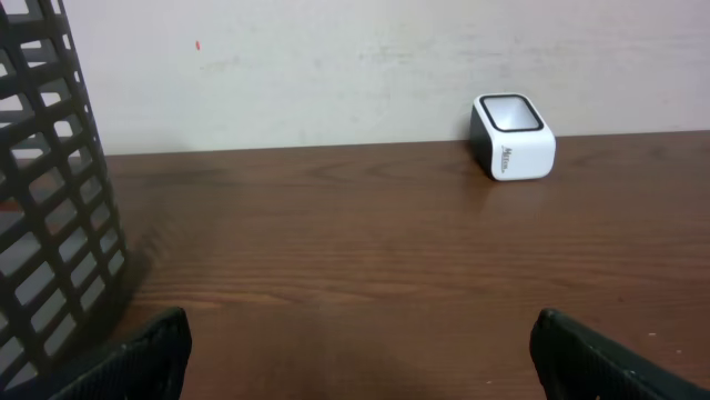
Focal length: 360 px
[INFO] distance camera to the surface at column 315, row 280: 0.35 m.
[INFO] the surface at column 115, row 36 depth from viewpoint: 0.54 m.
[INFO] the surface at column 549, row 16 distance to camera: 0.53 m.
[INFO] measured depth of the surface at column 193, row 127: 0.61 m.
[INFO] depth to the surface at column 202, row 287: 0.35 m.
[INFO] the surface at column 84, row 169 camera depth: 0.25 m.
